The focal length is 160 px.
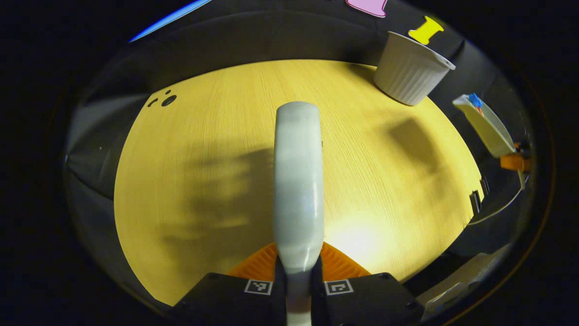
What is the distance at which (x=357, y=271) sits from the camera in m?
0.069

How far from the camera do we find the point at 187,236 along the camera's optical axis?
0.155 metres

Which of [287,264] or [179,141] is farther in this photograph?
[179,141]

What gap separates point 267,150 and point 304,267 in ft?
0.558

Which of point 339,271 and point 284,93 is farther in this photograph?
point 284,93

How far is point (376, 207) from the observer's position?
180mm

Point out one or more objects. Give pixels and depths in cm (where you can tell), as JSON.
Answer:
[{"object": "small grey broom", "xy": [298, 178], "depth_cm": 9.4}, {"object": "yellow tabletop", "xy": [203, 153], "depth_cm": 21.0}, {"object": "bin", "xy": [410, 68]}, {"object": "dustpan", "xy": [486, 124]}]

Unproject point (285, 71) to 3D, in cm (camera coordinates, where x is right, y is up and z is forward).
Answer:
(-1.2, 23.3, 29.6)

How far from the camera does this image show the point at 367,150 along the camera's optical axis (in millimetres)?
216

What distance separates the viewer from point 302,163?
97 millimetres

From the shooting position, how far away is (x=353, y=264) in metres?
0.076

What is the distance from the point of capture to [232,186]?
0.189 metres

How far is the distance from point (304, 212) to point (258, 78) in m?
0.313

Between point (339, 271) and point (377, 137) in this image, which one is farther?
point (377, 137)

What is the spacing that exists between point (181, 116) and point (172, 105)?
0.061m

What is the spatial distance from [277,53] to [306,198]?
1.262 ft

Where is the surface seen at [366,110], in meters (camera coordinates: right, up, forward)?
(0.145, 0.116, 0.257)

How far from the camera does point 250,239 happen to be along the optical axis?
16.1cm
